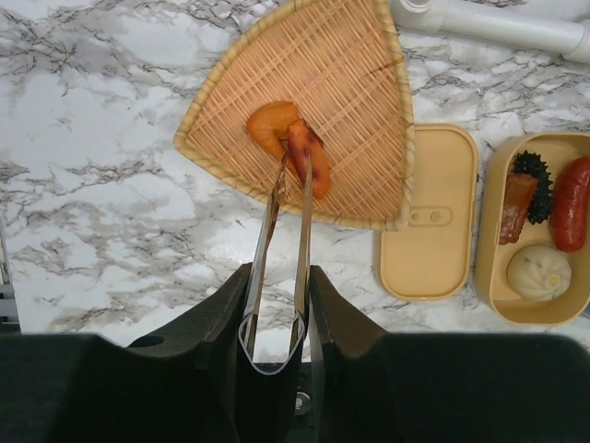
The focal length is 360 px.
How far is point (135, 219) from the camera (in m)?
0.389
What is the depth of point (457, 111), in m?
0.364
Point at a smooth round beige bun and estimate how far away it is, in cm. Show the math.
Location: (539, 273)
Endpoints: (535, 300), (542, 245)
Size in pixels = √((542 - 535)² + (300 - 245)²) = 55 px
True size ≈ 5.8 cm
Depth = focal length · true size / size in pixels = 360 · 5.8 / 55 = 38.0 cm
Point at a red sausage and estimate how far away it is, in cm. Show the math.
Location: (571, 203)
Endpoints: (565, 251), (574, 160)
Size in pixels = √((574 - 565)² + (251 - 160)²) = 91 px
True size ≈ 9.0 cm
Depth = focal length · true size / size in pixels = 360 · 9.0 / 91 = 35.6 cm
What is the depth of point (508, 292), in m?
0.392
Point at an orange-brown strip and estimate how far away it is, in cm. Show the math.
Location: (516, 208)
Endpoints: (514, 242), (523, 173)
Size in pixels = √((523 - 514)² + (242 - 173)²) = 70 px
True size ≈ 6.9 cm
Depth = focal length · true size / size in pixels = 360 · 6.9 / 70 = 35.5 cm
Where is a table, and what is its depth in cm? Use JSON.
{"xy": [93, 184], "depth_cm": 38.2}
